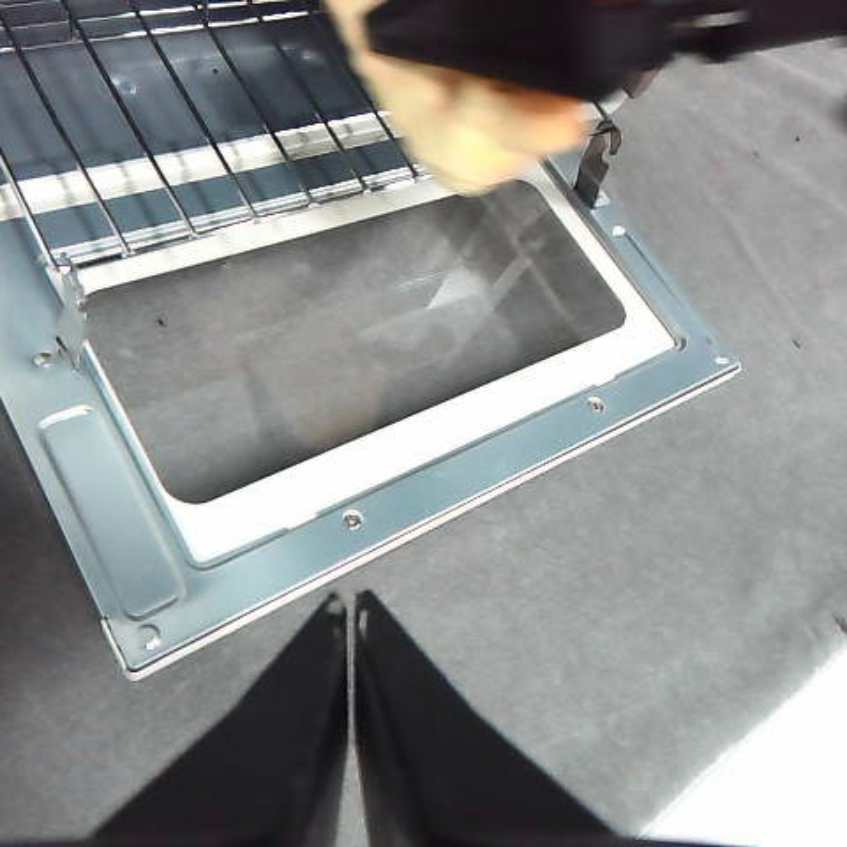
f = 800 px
In the wrist camera's image, what's the vertical gap between the bread at (480, 122) and the gripper's pointing direction?
A: up: 72 mm B: down: 72 mm
Answer:
A
Compute the distance along the gripper's forward axis from the finger tips to the rack at (143, 104).
A: 492 mm B: 260 mm C: 1759 mm D: 931 mm
Answer:
B
After going 200 mm forward, am I still short of the bread at (480, 122)?
A: Yes B: No
Answer:
B
In gripper terms, how much left/right and up/down until the tool tip points at the rack at (143, 104)?
A: left: 90 mm, then down: 79 mm B: right: 90 mm, then up: 79 mm C: left: 90 mm, then up: 79 mm D: right: 90 mm, then down: 79 mm
Answer:
C
On which side, left or right, of the fingers is the bread at (480, 122)?
A: right B: left
Answer:
A
